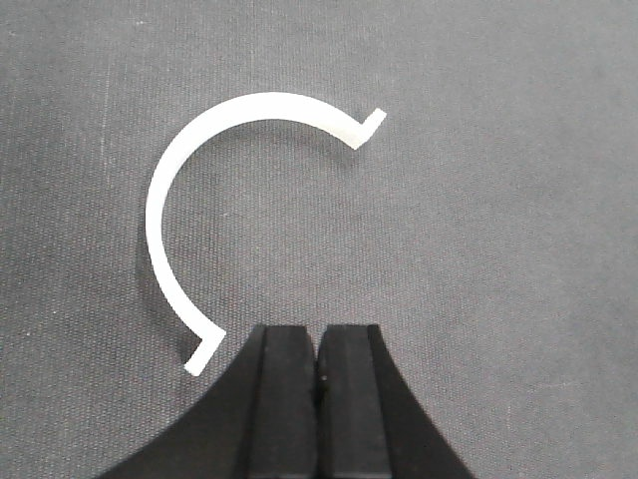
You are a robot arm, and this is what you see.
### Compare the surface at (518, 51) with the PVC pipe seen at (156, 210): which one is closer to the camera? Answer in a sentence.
Of the surface at (518, 51) and the PVC pipe seen at (156, 210), the shallower in depth is the PVC pipe seen at (156, 210).

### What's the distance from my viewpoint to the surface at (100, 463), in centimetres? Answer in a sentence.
The surface at (100, 463) appears at a camera distance of 25.7 cm.

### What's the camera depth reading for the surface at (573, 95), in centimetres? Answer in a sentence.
Along the camera's viewing axis, the surface at (573, 95) is 39.6 cm out.

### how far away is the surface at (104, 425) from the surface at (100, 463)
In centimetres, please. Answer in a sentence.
The estimated distance from the surface at (104, 425) to the surface at (100, 463) is 1.8 cm.

